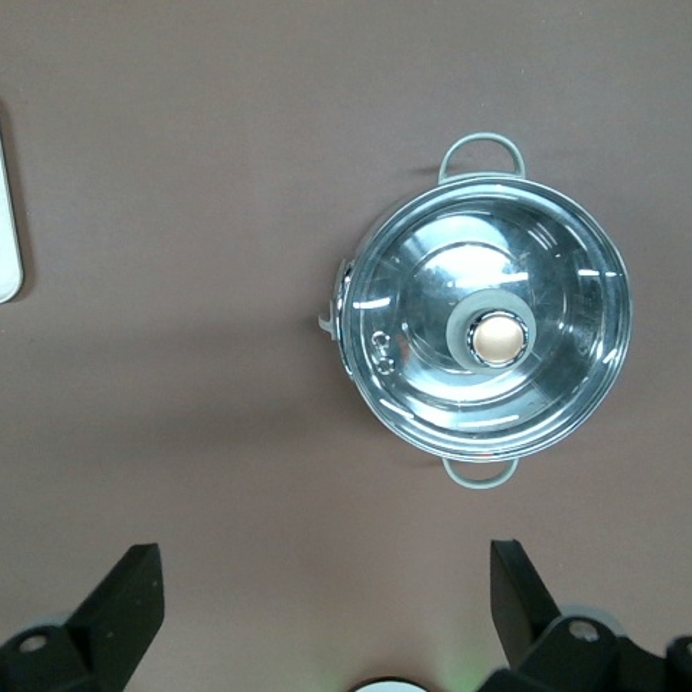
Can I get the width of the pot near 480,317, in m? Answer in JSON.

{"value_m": 0.239}

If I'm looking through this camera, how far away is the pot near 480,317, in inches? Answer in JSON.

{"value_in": 16.5}

